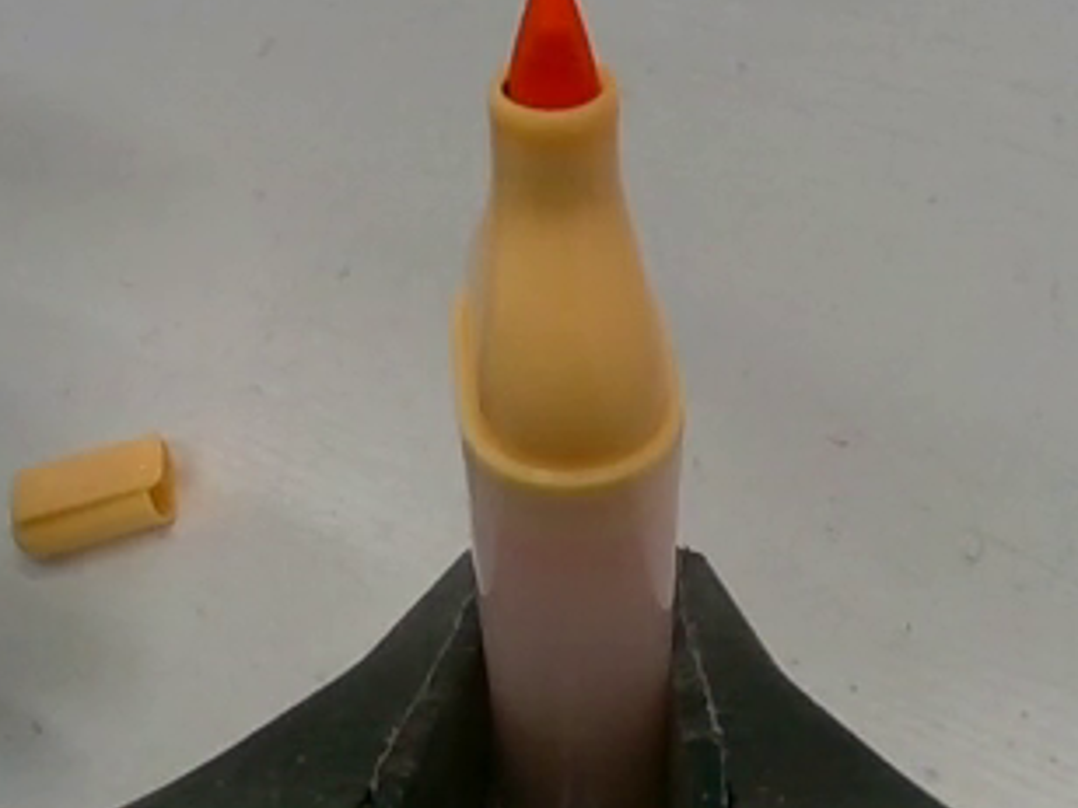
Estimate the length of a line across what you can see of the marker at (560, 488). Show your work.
Real span ≈ 1.4 cm
Opposite edges: (471, 498), (676, 477)
Span in pixels = √((676 − 471)² + (498 − 477)²) = 206 px
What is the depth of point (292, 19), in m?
0.412
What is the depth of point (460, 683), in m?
0.106
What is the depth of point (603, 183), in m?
0.079
